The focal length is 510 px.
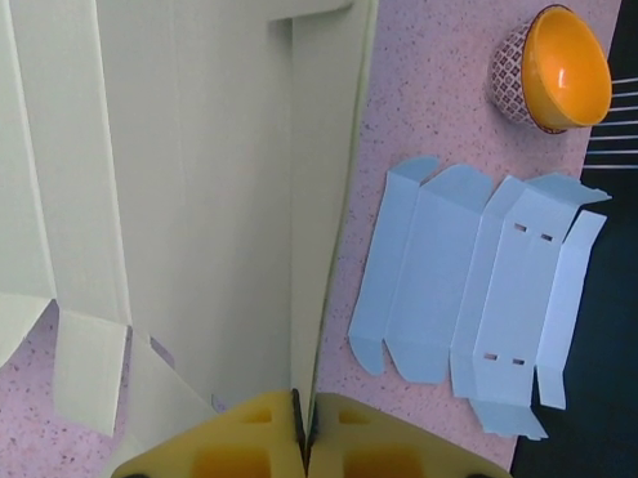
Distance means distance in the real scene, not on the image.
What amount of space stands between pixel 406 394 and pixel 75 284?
360mm

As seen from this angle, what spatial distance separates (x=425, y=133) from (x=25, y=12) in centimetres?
35.5

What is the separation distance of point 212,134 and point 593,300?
56.6cm

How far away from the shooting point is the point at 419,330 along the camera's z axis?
48.6cm

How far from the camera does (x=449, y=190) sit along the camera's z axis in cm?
48.0

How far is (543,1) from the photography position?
55.2 centimetres

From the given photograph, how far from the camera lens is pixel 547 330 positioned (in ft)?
1.952

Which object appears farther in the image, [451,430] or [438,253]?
[451,430]

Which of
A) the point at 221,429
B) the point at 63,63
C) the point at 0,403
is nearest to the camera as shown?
the point at 221,429

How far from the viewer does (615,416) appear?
549 millimetres

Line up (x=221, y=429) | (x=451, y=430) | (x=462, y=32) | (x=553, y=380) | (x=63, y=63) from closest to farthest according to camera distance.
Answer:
(x=221, y=429)
(x=63, y=63)
(x=462, y=32)
(x=451, y=430)
(x=553, y=380)

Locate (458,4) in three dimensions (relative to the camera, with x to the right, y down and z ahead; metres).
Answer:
(0.131, -0.220, 0.473)

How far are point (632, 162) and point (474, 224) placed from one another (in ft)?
0.763

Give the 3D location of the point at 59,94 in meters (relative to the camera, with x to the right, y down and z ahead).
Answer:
(-0.099, -0.055, 0.188)

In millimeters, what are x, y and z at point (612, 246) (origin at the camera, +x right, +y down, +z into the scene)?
(339, 9, 591)

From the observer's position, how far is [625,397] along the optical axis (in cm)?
54.6

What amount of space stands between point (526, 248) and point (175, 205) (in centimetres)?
48.1

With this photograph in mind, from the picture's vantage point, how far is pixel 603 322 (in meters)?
0.579

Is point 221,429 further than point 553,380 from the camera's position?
No

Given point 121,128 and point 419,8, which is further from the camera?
point 419,8

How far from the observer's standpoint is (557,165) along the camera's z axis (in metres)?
0.602

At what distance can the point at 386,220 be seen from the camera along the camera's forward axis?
1.462 feet

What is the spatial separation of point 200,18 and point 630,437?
591 millimetres
